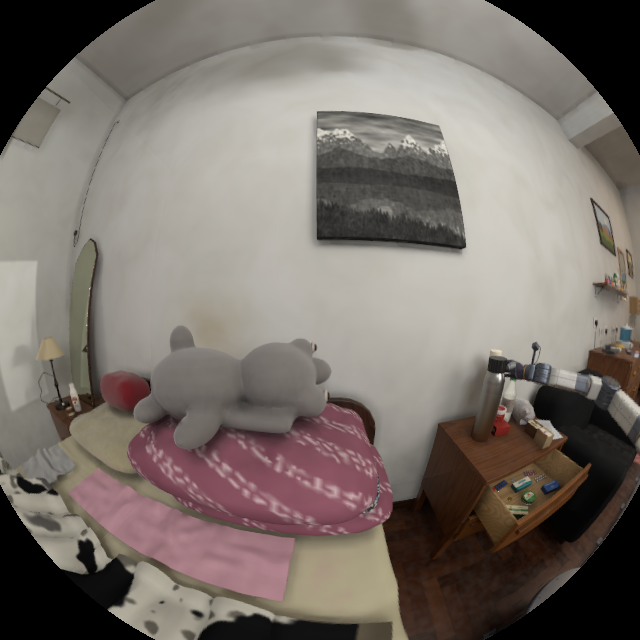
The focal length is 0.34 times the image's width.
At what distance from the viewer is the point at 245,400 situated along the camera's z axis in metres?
0.490

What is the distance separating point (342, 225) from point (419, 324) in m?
0.460

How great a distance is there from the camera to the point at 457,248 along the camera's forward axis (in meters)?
0.719

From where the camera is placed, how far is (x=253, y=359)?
1.648 ft

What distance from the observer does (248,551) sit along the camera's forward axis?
0.929 ft

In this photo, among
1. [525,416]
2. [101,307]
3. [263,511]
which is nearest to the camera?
[263,511]

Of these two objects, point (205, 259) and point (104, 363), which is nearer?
point (205, 259)

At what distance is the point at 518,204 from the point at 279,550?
1.677m

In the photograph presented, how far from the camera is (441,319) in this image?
75.6 cm

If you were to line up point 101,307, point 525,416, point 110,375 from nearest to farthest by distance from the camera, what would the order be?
point 525,416, point 110,375, point 101,307

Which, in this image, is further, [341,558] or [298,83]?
[298,83]

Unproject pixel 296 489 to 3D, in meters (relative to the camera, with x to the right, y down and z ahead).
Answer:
(-0.044, 0.315, 0.315)

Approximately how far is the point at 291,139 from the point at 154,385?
1032 mm

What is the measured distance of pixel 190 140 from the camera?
719 mm

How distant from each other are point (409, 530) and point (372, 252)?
4.451 ft

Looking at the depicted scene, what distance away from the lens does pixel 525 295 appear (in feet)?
2.376

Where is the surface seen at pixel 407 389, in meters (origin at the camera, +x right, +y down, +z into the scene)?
(0.348, 0.277, 0.786)

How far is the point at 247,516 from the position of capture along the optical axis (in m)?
0.277

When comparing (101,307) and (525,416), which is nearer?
(525,416)

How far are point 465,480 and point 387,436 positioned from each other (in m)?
0.393

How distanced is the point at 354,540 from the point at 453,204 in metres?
1.170

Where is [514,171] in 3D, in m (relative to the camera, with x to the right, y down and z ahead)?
(1.102, -0.842, 0.657)

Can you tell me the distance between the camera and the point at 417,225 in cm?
68.9
